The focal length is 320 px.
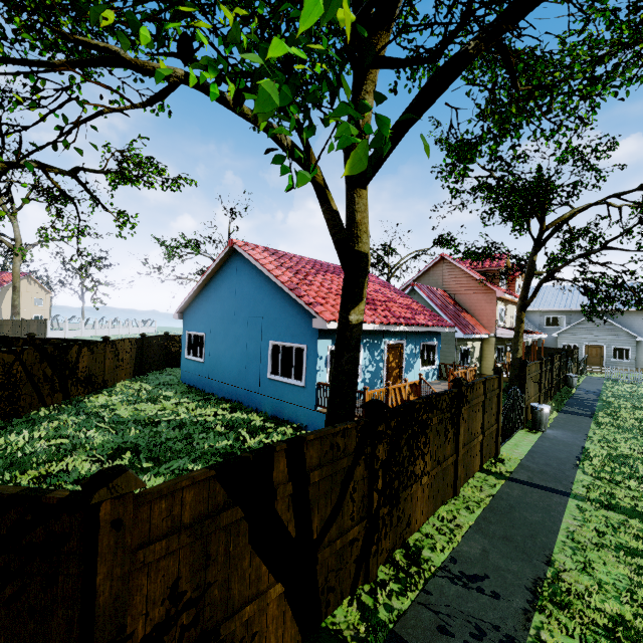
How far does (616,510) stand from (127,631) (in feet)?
30.1

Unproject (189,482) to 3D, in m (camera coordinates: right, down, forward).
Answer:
(-1.08, 1.32, 2.63)

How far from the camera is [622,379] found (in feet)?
86.2

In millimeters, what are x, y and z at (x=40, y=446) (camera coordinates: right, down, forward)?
(-7704, 3432, 8820)

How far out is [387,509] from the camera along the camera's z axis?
4.98 m

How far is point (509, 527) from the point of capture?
6.18 metres

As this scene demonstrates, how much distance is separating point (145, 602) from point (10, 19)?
9.68 meters

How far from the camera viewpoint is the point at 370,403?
465cm

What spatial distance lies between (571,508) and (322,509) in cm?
647

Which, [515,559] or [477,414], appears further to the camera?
[477,414]

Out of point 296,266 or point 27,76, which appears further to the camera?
point 296,266

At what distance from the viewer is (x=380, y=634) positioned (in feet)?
12.7

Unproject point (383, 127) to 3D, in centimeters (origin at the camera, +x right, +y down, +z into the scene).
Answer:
(23, -73, 121)

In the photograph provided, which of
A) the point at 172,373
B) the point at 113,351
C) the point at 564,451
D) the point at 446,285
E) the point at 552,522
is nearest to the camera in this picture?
the point at 552,522

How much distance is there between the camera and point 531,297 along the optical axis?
58.4 feet

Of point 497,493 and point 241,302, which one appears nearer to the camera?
point 497,493

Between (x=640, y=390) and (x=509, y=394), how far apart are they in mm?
20313

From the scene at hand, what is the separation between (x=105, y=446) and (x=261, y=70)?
32.5 feet

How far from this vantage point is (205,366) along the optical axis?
15516mm

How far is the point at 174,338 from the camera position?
71.8ft

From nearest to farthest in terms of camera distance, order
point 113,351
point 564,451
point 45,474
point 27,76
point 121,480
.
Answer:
point 121,480, point 27,76, point 45,474, point 564,451, point 113,351

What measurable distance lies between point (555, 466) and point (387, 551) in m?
6.87

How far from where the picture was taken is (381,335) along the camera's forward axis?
13359 mm
